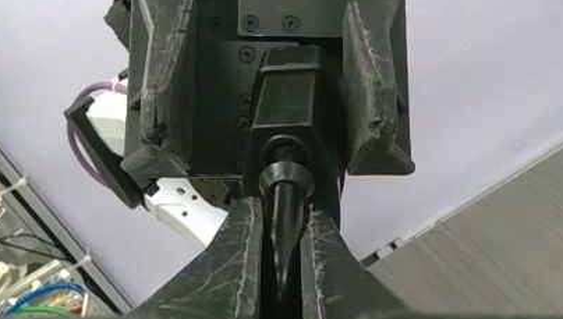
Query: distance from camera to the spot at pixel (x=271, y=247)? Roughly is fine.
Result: around 131 mm
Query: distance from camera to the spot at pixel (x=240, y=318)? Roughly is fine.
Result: around 85 mm
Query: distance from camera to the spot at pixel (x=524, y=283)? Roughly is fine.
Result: around 648 mm
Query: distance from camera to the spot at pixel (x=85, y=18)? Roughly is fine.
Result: around 698 mm
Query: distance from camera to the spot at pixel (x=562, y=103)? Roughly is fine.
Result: around 875 mm
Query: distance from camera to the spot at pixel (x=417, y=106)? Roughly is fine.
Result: around 830 mm
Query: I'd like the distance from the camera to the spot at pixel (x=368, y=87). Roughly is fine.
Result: around 162 mm
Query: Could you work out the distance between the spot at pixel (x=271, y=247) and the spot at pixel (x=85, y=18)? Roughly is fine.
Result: around 636 mm
